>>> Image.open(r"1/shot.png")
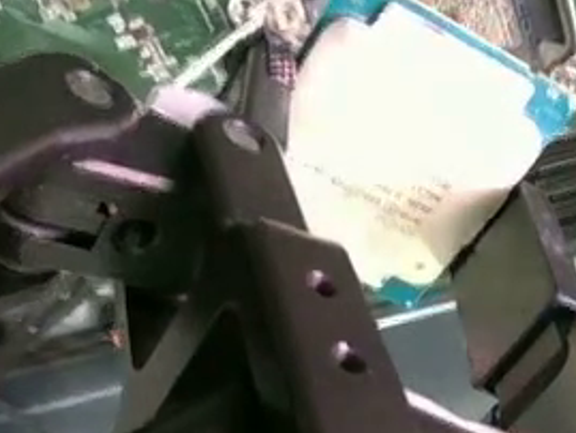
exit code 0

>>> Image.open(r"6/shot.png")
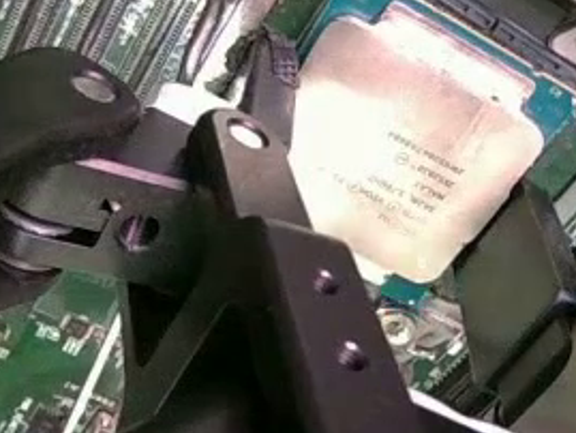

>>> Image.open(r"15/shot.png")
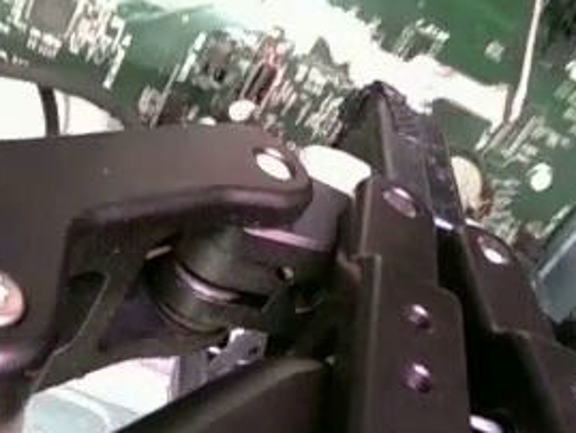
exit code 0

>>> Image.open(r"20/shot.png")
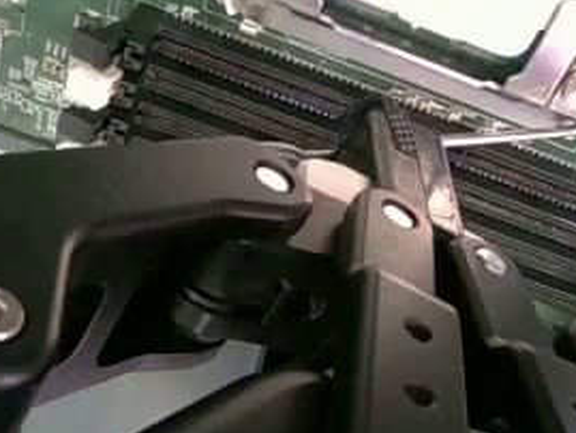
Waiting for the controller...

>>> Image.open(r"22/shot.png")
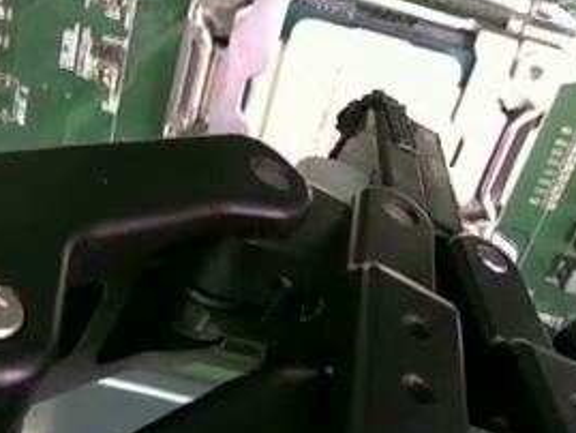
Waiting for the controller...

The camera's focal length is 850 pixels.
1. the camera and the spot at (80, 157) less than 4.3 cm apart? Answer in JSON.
{"estimate": false}
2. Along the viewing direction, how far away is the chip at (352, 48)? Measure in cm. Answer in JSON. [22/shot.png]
{"estimate_cm": 18.6}
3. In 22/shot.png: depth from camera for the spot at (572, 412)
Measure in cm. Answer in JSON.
{"estimate_cm": 9.3}
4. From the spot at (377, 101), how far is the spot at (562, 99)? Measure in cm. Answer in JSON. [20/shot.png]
{"estimate_cm": 4.0}
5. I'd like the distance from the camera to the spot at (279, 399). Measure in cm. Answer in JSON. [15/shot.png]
{"estimate_cm": 8.5}
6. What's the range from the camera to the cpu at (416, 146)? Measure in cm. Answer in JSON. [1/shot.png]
{"estimate_cm": 14.9}
